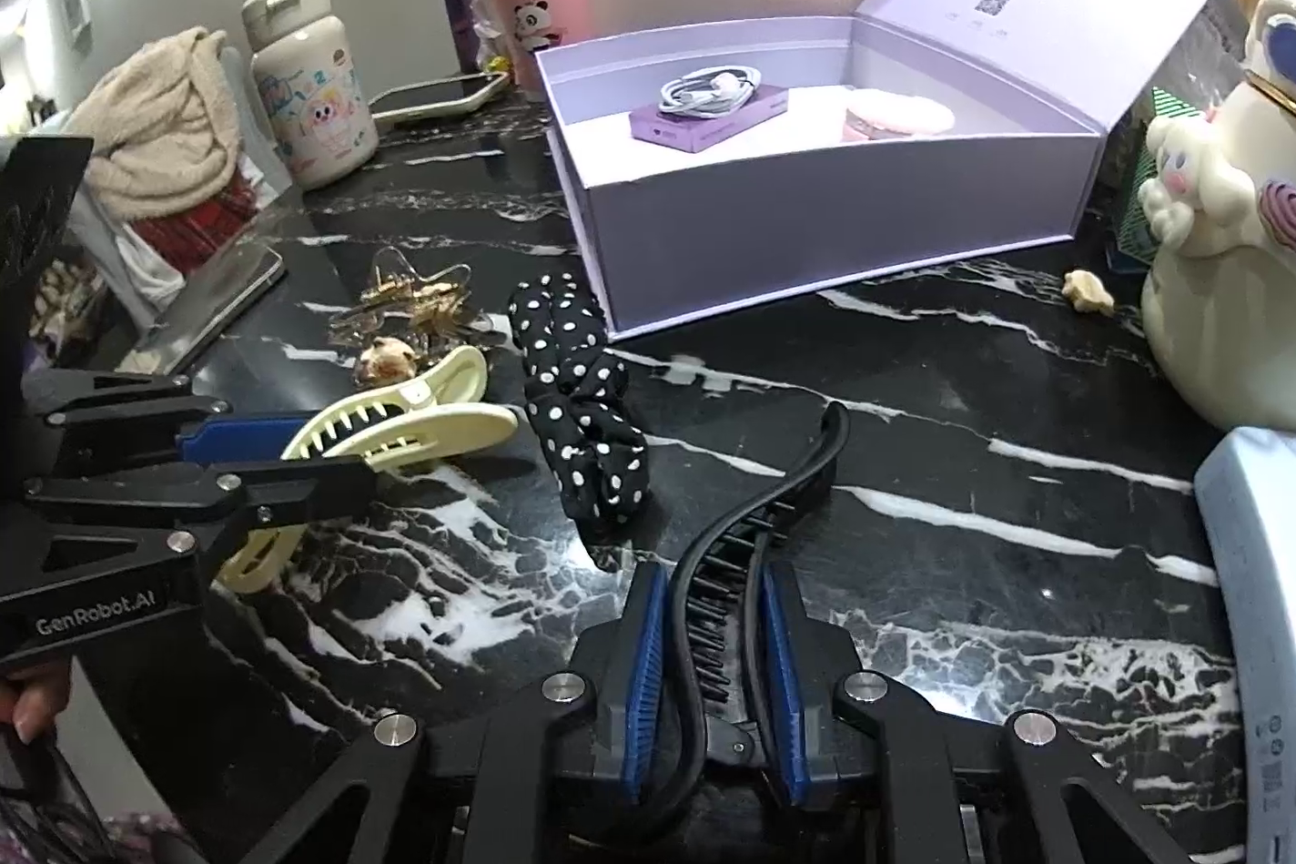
The camera's distance to the black polka-dot clip @ [596, 454] comes out to 0.13 m.
The black polka-dot clip @ [596, 454] is roughly 0.03 m across.
